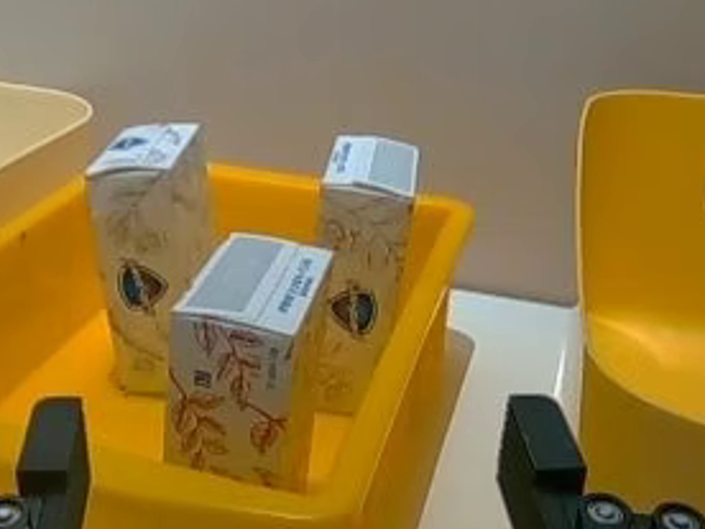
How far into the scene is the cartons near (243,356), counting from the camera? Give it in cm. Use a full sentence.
In camera coordinates, the cartons near (243,356) has a depth of 26.8cm.

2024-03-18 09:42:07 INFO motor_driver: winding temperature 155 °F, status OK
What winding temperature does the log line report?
155 °F

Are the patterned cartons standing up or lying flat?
They are standing upright.

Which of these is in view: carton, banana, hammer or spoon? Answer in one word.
Carton

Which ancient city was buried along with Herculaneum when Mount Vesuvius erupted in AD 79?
Pompeii was buried in the eruption along with Herculaneum.

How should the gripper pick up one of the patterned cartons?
Grip it gently by its sides so that the cardboard isn't crushed.

